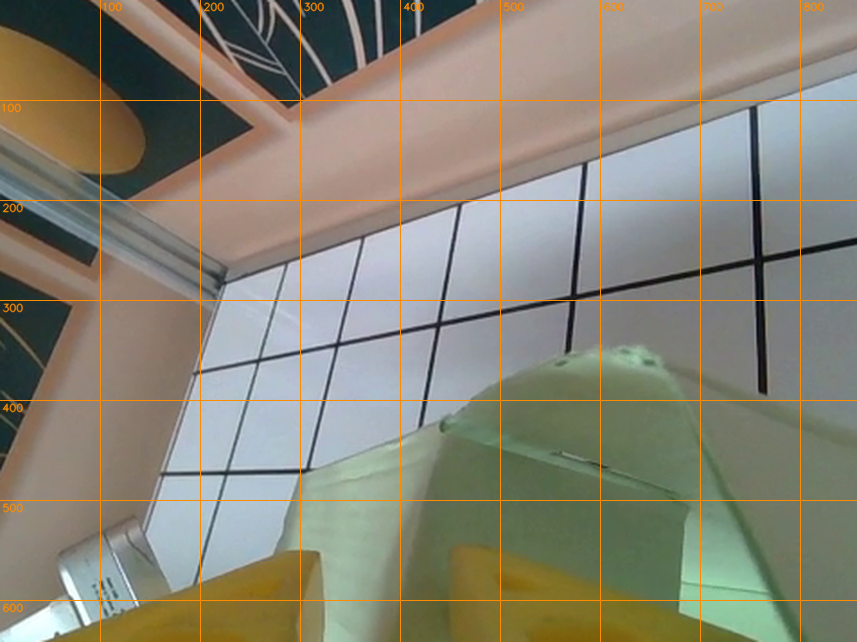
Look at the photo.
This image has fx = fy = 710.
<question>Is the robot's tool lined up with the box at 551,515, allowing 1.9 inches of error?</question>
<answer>Yes.</answer>
